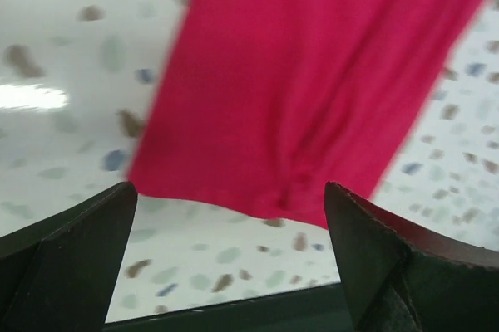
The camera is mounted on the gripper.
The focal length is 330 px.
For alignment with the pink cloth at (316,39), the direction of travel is right.
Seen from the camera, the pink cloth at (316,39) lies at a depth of 0.214 meters.
